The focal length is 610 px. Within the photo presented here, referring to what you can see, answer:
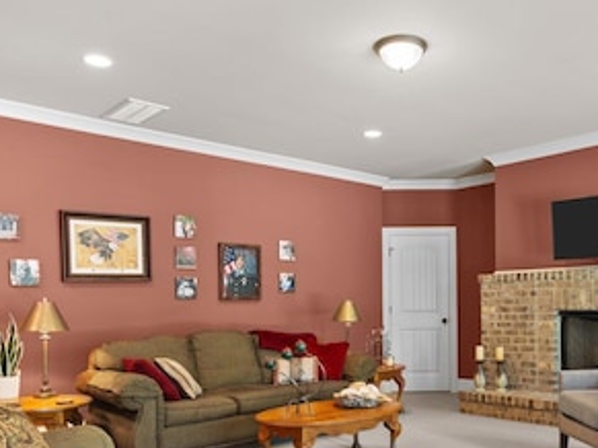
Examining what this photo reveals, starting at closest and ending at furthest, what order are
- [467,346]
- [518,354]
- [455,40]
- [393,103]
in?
[455,40] < [393,103] < [518,354] < [467,346]

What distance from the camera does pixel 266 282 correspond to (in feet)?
20.5

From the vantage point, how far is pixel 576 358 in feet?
17.3

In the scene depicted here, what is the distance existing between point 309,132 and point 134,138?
1477mm

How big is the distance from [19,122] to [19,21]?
1645 mm

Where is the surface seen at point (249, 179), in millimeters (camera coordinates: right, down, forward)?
(-441, -408, 6276)

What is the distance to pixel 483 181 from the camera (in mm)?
7113

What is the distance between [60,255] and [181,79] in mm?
1793

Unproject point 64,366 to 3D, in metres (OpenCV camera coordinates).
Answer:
(-1.80, 1.15, 5.05)

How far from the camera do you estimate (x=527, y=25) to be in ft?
10.8

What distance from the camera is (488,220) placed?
23.2 feet

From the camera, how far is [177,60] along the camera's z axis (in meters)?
4.06

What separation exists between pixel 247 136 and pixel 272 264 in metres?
1.33

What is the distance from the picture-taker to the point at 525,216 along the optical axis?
19.2 feet

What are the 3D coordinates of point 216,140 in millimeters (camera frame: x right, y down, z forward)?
(-704, -732, 5931)

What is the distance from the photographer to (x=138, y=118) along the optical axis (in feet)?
17.2

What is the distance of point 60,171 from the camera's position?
17.2 ft

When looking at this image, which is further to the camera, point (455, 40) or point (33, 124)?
point (33, 124)

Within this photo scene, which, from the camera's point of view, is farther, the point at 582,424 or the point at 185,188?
the point at 185,188

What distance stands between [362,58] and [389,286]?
4008 mm

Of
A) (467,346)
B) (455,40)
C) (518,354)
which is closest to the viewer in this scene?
(455,40)

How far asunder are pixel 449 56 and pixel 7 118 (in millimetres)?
3297

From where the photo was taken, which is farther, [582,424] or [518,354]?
[518,354]
